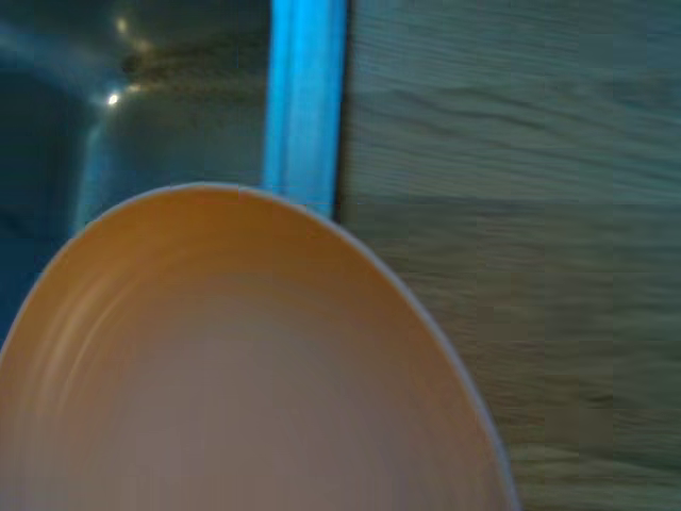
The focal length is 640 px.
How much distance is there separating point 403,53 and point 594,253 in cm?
13.0

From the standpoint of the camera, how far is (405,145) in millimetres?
303

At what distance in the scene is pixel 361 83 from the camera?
0.317m

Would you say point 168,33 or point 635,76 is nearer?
point 635,76

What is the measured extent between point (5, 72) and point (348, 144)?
409mm

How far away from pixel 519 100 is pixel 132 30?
0.436m

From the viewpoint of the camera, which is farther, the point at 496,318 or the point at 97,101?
the point at 97,101

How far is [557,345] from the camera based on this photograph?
0.264 m

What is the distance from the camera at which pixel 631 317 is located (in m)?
0.253

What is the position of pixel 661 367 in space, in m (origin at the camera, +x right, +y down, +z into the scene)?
(0.119, 0.042, 0.247)

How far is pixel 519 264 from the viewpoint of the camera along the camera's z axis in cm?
27.4

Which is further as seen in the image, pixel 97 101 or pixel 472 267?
pixel 97 101

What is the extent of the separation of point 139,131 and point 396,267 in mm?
394

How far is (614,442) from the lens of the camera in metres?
0.251

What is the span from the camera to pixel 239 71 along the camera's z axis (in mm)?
556

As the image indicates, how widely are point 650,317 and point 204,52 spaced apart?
458 millimetres

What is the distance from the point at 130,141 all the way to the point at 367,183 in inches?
14.73

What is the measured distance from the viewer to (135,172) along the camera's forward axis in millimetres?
600

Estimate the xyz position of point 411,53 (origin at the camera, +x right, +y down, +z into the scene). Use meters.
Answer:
(0.030, -0.098, 0.307)

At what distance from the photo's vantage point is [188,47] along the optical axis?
581mm

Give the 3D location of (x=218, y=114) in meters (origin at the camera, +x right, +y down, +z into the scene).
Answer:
(-0.115, -0.127, 0.563)
